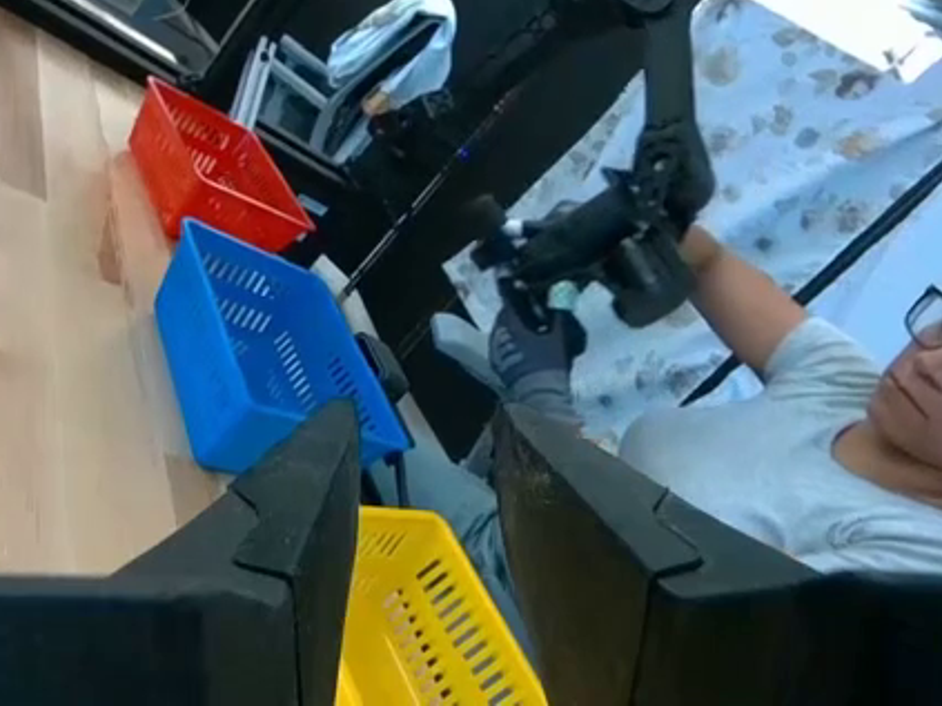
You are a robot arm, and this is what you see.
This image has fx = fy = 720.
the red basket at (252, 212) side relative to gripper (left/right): Left
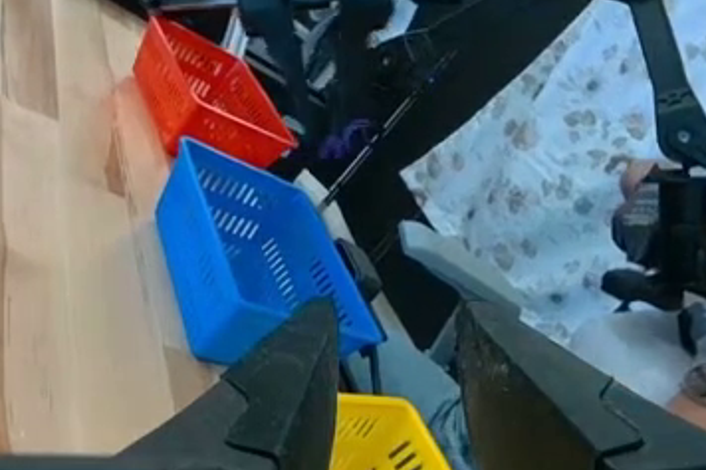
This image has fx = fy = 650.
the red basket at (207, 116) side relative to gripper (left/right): Left
